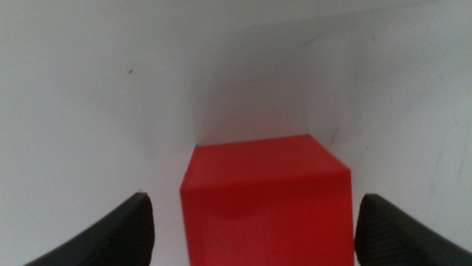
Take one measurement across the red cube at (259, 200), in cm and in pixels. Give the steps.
Real span ≈ 5.4 cm
Endpoints: (181, 200), (351, 200)
Span in the image = 351 - 181 = 170 px
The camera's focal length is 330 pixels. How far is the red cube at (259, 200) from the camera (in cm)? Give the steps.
Distance from the camera = focal length · real span / span in the image = 330 · 5.4 / 170 = 10.5 cm
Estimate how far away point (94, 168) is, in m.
0.14
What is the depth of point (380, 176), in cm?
14.6
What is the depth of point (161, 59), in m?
0.13
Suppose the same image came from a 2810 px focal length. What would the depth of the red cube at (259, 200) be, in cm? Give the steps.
Distance from the camera = focal length · real span / span in the image = 2810 · 5.4 / 170 = 89.3 cm
